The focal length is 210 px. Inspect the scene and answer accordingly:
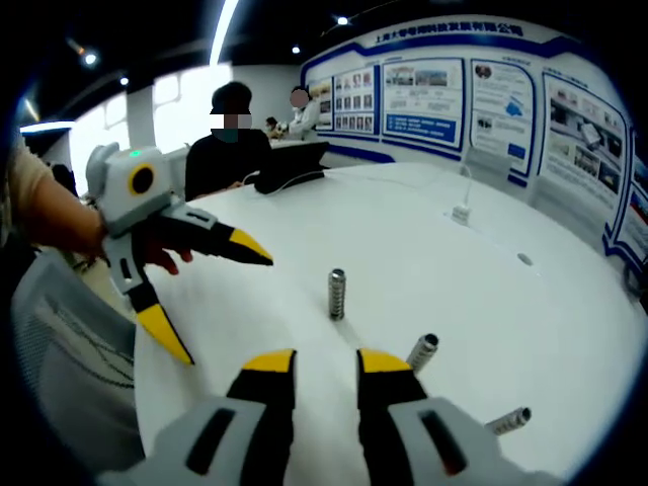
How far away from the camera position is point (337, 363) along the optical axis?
16.6cm

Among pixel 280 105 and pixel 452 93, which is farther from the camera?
pixel 280 105

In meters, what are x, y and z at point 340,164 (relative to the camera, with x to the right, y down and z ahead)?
(0.240, -1.560, 3.630)

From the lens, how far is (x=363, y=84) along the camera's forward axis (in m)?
2.377

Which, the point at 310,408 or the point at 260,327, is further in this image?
the point at 260,327

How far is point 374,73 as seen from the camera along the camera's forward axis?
2.128m

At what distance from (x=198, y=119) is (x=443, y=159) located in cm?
425.7

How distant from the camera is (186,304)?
21.8 centimetres

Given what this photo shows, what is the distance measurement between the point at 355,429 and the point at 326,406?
0.100ft

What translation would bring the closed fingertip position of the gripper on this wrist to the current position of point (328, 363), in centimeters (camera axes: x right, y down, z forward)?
(-0.3, 3.6, 4.1)

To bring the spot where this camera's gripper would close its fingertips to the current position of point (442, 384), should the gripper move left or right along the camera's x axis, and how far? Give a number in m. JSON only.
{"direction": "right", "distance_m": 0.096}

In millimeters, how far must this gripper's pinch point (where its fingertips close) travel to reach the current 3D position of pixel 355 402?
60

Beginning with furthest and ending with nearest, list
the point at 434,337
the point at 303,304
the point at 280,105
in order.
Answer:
the point at 280,105 → the point at 303,304 → the point at 434,337

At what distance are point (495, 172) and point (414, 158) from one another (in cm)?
114.3

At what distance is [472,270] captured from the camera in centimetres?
26.2

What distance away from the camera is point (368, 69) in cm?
217.4

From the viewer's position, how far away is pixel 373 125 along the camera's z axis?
259.9cm

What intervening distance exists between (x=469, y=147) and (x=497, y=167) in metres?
0.336

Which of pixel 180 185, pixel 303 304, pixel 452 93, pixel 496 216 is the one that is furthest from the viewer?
pixel 452 93

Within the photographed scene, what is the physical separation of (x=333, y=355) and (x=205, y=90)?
4.796 meters

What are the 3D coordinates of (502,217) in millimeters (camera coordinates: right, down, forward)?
(489, -94, 441)

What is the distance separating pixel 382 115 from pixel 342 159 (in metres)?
1.231

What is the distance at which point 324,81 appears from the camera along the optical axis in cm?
304.8

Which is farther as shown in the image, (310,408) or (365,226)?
(365,226)

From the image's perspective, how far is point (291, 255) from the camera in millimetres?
303

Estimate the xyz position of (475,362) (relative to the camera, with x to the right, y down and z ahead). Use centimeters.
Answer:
(14.2, 10.8, 14.7)

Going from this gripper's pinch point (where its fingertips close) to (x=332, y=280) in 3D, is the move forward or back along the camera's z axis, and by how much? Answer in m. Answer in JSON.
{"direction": "forward", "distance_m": 0.055}
